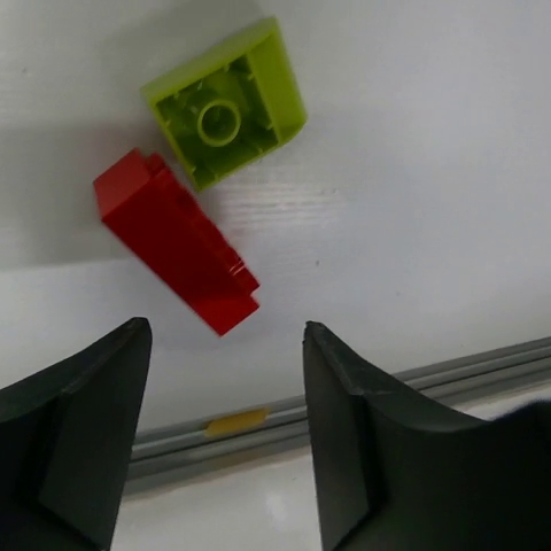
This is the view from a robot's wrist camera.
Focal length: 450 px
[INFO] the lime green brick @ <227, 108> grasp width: 43 mm.
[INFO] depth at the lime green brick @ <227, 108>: 131 mm.
